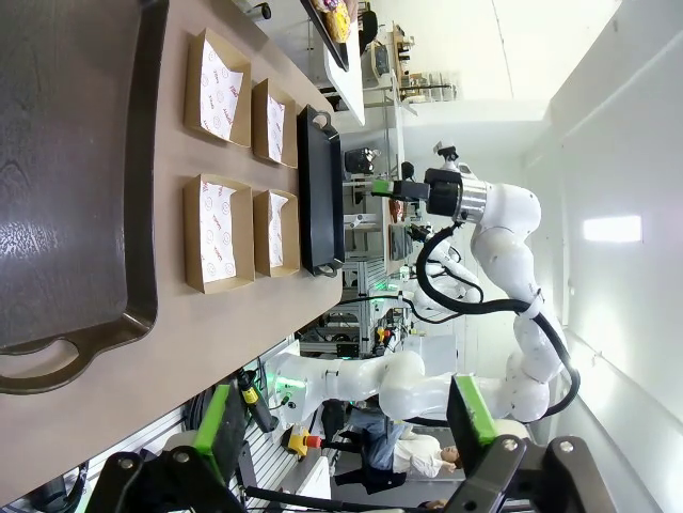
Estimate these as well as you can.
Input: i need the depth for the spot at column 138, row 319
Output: 0.34 meters.
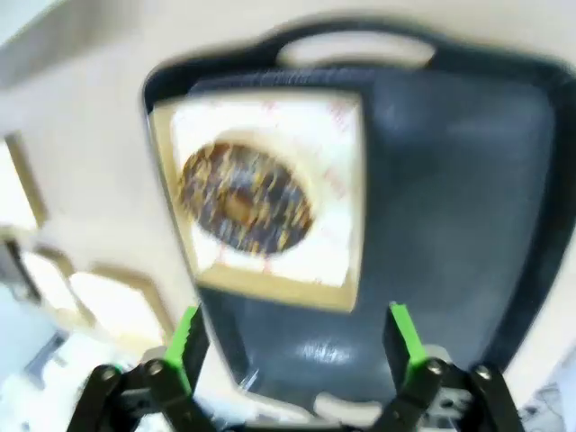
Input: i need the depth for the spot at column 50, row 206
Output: 0.36 meters.
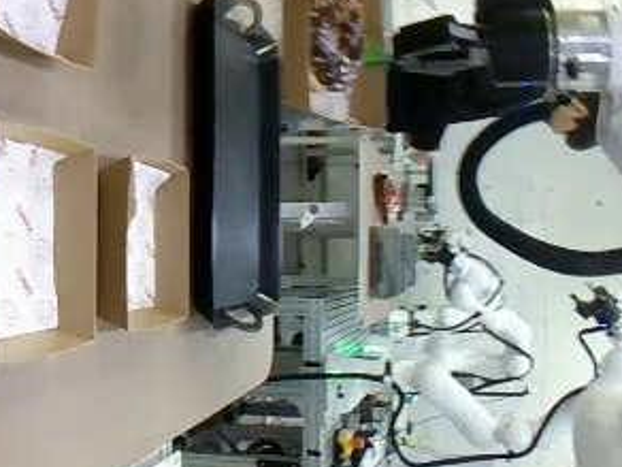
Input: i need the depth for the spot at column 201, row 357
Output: 0.85 meters.
